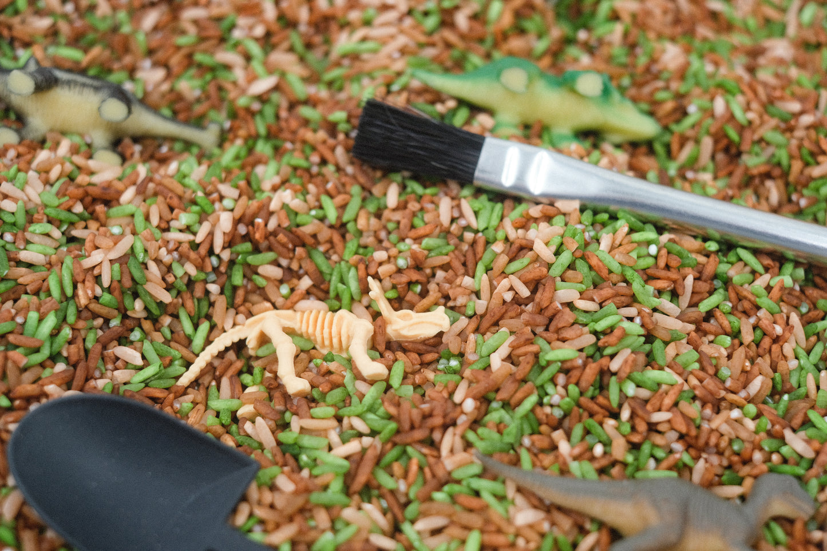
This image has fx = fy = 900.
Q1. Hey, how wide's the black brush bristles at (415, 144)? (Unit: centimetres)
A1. about 1.2 centimetres

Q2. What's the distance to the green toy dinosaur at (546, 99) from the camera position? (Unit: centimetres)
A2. about 21.1 centimetres

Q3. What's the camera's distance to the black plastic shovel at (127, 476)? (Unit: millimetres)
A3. about 166 millimetres

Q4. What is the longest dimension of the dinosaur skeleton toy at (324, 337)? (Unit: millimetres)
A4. about 55 millimetres

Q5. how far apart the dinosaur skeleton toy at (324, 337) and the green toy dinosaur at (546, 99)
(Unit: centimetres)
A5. about 7.9 centimetres

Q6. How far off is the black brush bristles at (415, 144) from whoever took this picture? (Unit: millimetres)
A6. about 197 millimetres

